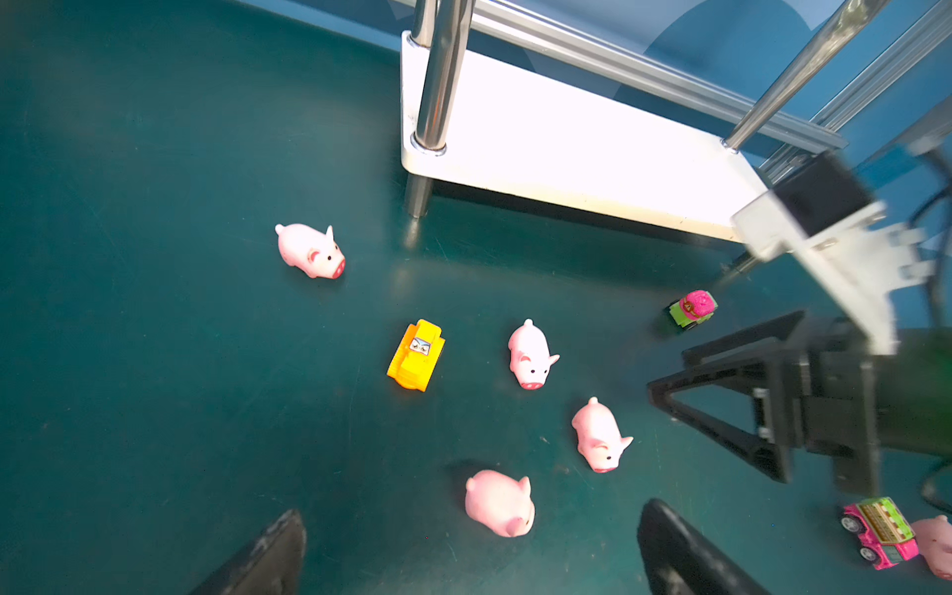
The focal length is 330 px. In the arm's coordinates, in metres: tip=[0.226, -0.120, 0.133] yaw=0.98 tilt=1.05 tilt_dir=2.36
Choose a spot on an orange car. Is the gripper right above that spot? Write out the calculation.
Orange car: pixel (417, 355)
Spot straight below the gripper: (398, 539)
Offset right in the picture ≈ -0.002 m
Offset up in the picture ≈ 0.098 m
Picture right, in the arm's axes = (cos(yaw), sin(yaw)) = (cos(0.98), sin(0.98)) = (0.557, 0.830)
Picture up, in the arm's axes = (-sin(yaw), cos(yaw)) = (-0.830, 0.557)
Move = offset right * picture right + offset up * picture up = -0.002 * (0.557, 0.830) + 0.098 * (-0.830, 0.557) = (-0.082, 0.053) m
New position = tip + move = (0.226, -0.120) + (-0.082, 0.053) = (0.144, -0.067) m
Distance to move = sqrt((-0.082)^2 + 0.053^2) = 0.098 m
Lined up (within 0.02 m)? 0.098 >= 0.02, so no
